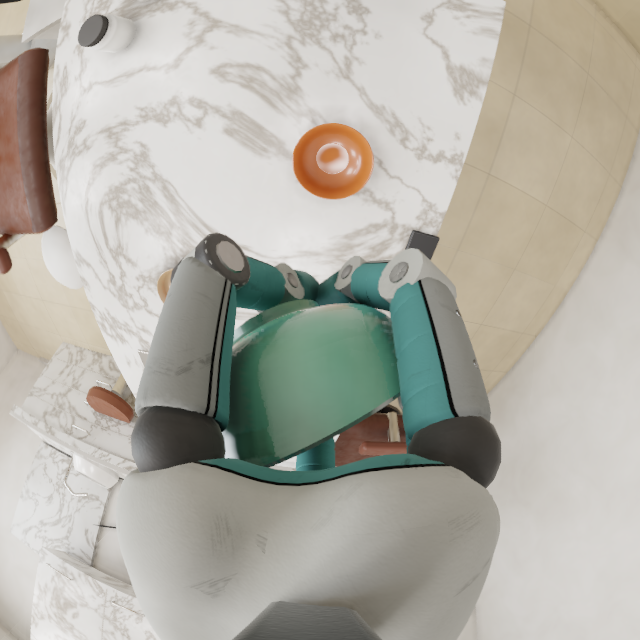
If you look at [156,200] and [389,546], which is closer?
[389,546]

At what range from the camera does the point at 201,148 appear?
0.373m

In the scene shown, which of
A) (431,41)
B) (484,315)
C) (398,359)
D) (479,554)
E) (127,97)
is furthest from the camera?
(484,315)

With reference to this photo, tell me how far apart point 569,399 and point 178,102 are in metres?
2.360

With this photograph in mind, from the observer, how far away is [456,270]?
1.388 metres

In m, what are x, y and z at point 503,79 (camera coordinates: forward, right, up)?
(0.689, 0.827, 1.084)

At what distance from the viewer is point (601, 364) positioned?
1.059m

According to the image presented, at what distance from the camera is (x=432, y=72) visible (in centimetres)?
27.9

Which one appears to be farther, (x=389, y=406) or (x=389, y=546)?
(x=389, y=406)

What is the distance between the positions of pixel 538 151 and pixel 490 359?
1.556 m

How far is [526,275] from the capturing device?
1.369 meters

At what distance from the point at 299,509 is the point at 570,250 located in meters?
2.065

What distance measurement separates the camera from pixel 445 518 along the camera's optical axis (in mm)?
26

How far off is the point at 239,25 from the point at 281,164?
266 millimetres

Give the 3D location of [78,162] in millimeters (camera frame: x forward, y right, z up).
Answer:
(348, -509, 332)

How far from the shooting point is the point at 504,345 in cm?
177.7

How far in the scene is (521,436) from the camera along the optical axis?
1.647m

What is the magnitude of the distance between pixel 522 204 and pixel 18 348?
5465mm

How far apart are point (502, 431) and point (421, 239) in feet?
7.483

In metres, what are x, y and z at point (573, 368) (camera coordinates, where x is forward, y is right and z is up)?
(1.296, 1.747, -0.334)

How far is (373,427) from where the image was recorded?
1.204 meters

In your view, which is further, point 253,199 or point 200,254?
point 253,199

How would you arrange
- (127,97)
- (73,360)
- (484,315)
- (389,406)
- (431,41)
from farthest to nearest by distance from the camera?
(73,360) → (484,315) → (389,406) → (127,97) → (431,41)
